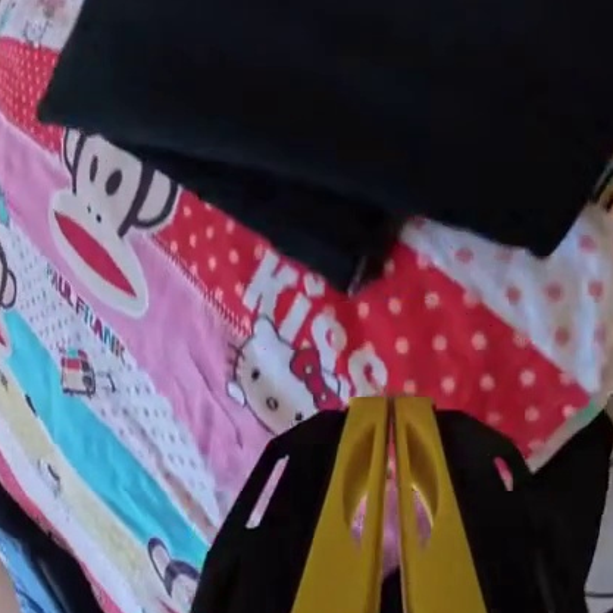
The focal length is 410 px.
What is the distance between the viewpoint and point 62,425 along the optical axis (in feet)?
1.57

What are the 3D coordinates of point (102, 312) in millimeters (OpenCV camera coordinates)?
(-204, -2, 395)

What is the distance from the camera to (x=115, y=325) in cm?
38.5

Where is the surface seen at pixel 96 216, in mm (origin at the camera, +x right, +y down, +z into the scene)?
(-203, -93, 381)

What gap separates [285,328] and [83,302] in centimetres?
26.4

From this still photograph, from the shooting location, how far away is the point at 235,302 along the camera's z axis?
29.3cm

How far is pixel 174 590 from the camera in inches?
15.91

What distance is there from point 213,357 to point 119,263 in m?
0.14

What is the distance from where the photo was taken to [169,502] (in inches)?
14.90

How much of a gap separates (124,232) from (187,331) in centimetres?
11.6

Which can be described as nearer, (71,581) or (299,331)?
(299,331)

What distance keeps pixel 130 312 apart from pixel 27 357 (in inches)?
10.66

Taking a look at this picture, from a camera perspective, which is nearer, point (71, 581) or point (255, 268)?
point (255, 268)

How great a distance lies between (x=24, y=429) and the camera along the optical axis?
0.56 meters

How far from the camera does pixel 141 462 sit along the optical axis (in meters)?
0.40

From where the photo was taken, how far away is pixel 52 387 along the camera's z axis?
0.48 metres

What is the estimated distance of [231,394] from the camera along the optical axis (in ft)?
0.99

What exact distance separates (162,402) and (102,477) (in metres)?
0.19

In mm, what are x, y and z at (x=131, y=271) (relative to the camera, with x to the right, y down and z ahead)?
(-155, -36, 359)

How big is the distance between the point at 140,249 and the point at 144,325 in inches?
2.59
